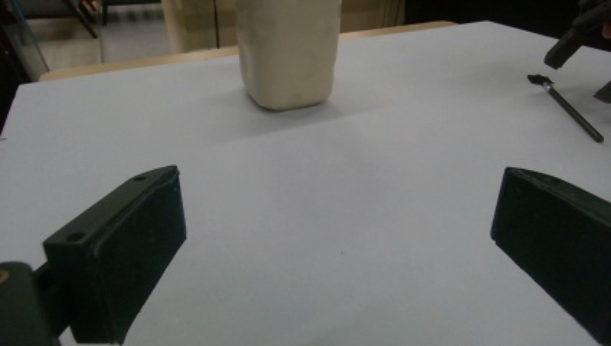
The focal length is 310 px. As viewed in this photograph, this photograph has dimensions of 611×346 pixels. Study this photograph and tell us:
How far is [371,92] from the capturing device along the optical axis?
1.177 ft

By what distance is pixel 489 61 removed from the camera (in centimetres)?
45.6

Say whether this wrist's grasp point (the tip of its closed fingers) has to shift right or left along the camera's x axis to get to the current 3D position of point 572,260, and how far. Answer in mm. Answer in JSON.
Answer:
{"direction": "right", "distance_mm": 51}

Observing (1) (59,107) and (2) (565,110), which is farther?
(2) (565,110)

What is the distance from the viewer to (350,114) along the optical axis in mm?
315

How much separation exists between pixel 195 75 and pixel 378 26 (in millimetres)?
1823

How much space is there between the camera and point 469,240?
0.194 m

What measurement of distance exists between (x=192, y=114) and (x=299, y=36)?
12.6 cm

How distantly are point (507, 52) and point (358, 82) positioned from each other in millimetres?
289

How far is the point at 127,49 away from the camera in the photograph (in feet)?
8.289

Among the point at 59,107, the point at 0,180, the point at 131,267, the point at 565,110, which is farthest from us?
the point at 565,110

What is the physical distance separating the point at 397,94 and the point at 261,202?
225mm

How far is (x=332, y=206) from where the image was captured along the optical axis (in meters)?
0.212

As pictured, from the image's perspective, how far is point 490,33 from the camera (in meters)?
0.570

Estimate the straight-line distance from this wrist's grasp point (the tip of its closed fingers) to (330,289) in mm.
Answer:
80

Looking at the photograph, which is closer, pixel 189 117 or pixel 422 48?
pixel 189 117

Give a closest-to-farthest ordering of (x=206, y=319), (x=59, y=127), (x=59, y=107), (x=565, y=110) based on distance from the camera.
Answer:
(x=206, y=319) → (x=59, y=127) → (x=59, y=107) → (x=565, y=110)

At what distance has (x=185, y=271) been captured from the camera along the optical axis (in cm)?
16.9

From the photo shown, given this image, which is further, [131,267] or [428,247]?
[428,247]

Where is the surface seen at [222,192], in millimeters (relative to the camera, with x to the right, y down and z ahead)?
(-58, 13, 219)

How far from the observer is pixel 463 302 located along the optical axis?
0.530 feet

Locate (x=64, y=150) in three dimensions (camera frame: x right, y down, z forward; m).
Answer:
(-0.194, -0.018, 0.249)

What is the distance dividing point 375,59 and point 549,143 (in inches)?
9.60

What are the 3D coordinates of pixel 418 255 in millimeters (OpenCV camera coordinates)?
(66, 49, 184)

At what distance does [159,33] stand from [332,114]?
10.393 ft

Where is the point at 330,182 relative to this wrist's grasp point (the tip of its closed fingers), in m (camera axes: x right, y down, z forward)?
(0.009, 0.005, 0.120)

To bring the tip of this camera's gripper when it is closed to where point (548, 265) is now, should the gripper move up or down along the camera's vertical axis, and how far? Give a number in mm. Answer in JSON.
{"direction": "down", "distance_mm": 21}
